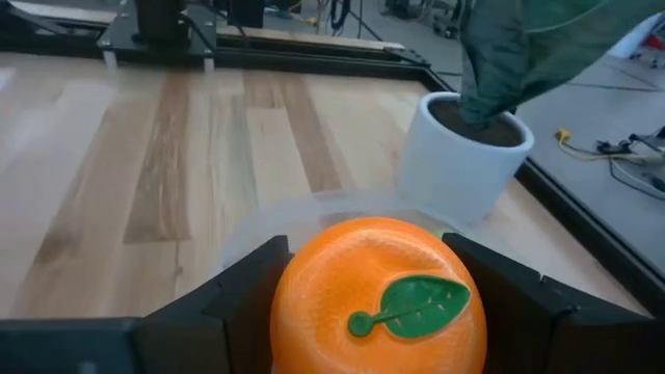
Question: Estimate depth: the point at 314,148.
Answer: 32.9 cm

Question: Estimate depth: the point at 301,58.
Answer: 45.7 cm

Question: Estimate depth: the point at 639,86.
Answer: 387.7 cm

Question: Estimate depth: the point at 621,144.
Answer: 260.5 cm

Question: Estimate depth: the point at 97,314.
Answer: 17.5 cm

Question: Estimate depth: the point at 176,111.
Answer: 33.4 cm

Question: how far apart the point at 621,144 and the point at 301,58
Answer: 314.1 cm

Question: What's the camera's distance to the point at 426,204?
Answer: 28.4 cm

